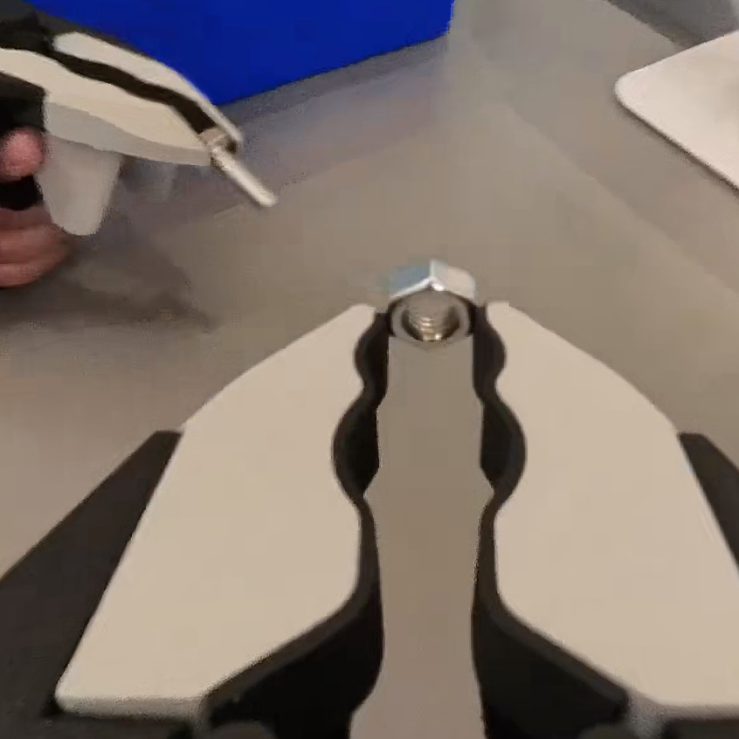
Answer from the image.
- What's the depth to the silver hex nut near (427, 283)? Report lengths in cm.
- Looks like 13.0 centimetres.
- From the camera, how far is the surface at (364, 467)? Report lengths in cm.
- It's roughly 10.6 centimetres from the lens.
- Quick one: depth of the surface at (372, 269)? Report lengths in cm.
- Approximately 37.2 centimetres.
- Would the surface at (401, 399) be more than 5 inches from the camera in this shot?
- yes
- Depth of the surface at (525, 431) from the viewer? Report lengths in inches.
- 3.7 inches.
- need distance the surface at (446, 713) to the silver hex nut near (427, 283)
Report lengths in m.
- It comes to 0.179 metres.
